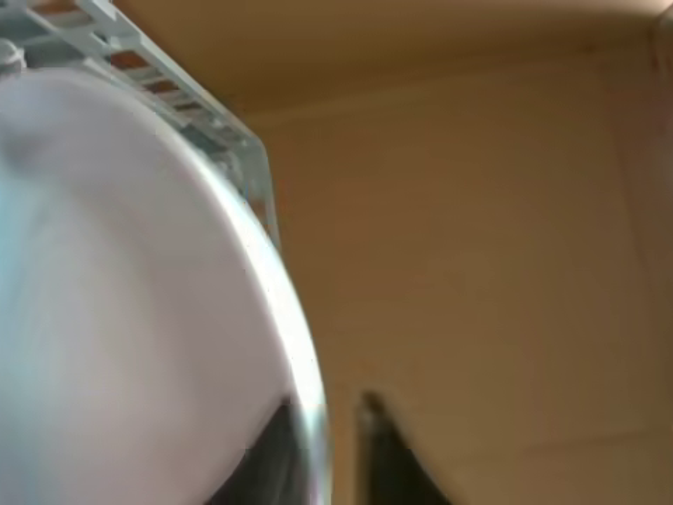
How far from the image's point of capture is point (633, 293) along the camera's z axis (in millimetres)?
714

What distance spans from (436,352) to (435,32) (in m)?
0.49

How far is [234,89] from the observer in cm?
70.3

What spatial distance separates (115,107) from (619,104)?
80.4 centimetres

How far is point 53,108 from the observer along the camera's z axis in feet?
0.39

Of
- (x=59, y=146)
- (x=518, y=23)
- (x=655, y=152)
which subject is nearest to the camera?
(x=59, y=146)

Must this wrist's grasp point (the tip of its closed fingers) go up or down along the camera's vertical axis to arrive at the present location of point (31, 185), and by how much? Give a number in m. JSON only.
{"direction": "up", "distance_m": 0.054}

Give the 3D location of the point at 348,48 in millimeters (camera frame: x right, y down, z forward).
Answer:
(17, -292, 649)

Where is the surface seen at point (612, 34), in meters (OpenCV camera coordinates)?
(0.435, -0.344, 0.711)

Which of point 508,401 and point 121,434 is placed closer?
point 121,434

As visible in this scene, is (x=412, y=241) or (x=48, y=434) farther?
(x=412, y=241)

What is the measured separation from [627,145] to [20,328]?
2.684ft

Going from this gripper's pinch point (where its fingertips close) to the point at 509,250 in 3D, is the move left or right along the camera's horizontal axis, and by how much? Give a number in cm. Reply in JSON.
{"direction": "right", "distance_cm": 28.2}

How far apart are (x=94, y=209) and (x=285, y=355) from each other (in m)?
0.07

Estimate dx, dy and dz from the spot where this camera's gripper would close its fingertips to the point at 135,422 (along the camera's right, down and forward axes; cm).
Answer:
(-5.5, 1.4, 3.1)

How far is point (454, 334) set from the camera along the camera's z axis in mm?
753

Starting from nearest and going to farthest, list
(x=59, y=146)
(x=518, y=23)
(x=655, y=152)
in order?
(x=59, y=146) → (x=518, y=23) → (x=655, y=152)

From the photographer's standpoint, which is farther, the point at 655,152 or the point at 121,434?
the point at 655,152

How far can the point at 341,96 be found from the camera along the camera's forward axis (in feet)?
2.48

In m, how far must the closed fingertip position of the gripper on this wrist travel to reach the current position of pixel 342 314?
0.68

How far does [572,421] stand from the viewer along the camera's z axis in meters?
0.73

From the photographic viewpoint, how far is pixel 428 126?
0.74 meters

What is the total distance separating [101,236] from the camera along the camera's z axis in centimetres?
12.6

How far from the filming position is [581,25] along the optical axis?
2.238ft

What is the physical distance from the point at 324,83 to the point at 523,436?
2.169ft

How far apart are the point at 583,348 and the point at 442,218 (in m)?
0.31

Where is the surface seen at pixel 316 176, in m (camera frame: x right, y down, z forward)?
(-0.034, -0.129, 0.770)
